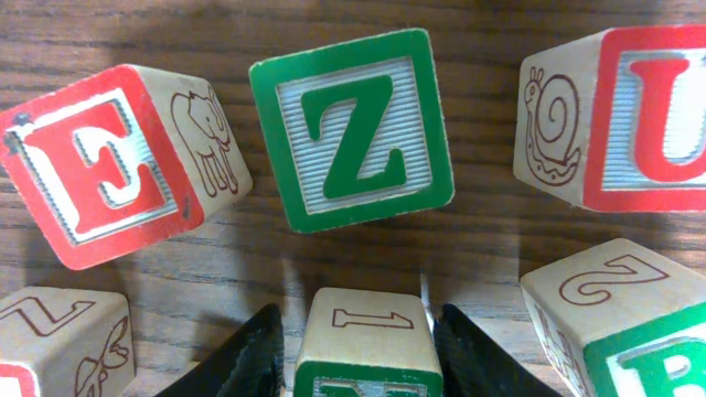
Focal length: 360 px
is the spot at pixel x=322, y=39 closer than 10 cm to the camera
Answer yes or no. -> yes
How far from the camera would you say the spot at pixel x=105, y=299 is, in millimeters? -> 97 mm
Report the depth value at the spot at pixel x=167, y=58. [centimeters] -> 9 cm
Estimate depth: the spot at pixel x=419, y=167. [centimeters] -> 6 cm
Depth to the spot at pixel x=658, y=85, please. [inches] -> 2 in
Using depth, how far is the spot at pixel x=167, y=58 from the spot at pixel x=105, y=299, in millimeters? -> 66 mm
